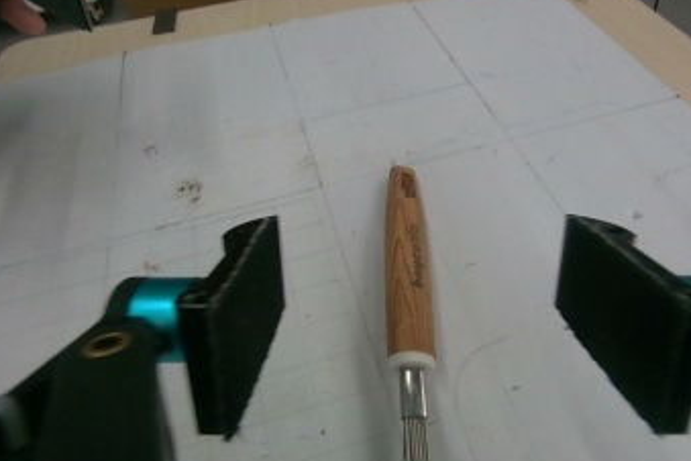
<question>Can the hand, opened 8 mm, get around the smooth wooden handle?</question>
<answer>Nope</answer>
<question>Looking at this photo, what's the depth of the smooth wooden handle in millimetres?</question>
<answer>Roughly 213 mm</answer>
